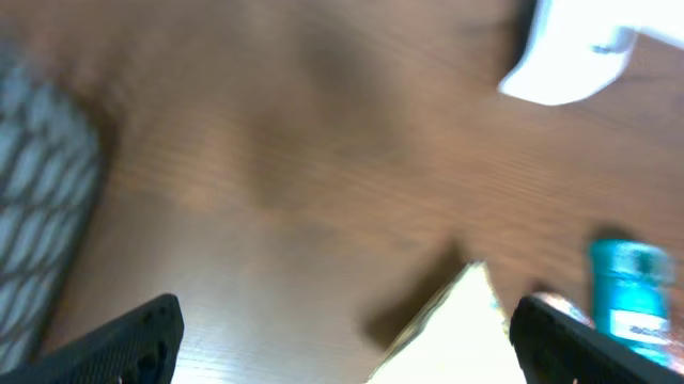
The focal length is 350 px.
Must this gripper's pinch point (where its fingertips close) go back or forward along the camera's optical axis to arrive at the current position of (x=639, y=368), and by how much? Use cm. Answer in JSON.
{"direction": "back", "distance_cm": 3.8}

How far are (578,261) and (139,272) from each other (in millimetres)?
428

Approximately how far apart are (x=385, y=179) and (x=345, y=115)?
0.072m

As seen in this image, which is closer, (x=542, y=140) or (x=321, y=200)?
(x=321, y=200)

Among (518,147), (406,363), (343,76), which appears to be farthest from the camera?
(518,147)

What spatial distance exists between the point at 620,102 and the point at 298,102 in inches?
15.69

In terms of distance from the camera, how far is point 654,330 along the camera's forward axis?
13.22 inches

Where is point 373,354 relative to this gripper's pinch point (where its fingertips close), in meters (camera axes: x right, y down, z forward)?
(0.026, 0.109, 0.209)

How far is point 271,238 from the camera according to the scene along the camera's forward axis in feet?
0.981

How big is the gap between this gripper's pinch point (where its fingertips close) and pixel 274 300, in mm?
212

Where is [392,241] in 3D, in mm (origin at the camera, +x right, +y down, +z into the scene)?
(45, 46, 325)

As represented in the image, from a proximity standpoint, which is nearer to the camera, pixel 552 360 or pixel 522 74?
pixel 552 360

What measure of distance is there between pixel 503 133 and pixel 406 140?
4.56 inches

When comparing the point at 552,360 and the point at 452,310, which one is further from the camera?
the point at 452,310

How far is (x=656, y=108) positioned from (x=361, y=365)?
484 mm

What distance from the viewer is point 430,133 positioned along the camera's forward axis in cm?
35.3

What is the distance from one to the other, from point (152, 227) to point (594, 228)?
44.8 cm

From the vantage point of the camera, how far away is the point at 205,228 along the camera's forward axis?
0.942 feet

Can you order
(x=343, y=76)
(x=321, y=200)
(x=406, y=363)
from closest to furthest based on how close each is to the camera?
1. (x=406, y=363)
2. (x=321, y=200)
3. (x=343, y=76)

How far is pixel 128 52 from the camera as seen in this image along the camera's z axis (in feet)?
0.964

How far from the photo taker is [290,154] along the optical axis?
0.314 m

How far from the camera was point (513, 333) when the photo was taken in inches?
3.69

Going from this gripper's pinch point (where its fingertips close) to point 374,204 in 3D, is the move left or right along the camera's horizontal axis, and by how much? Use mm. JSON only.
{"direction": "right", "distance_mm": 29}

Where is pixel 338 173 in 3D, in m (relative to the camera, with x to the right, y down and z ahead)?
(-0.006, -0.018, 0.322)

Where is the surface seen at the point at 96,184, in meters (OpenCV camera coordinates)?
(-0.195, -0.007, 0.270)

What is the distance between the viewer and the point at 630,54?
0.442 meters

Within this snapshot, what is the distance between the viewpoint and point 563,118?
1.310 feet
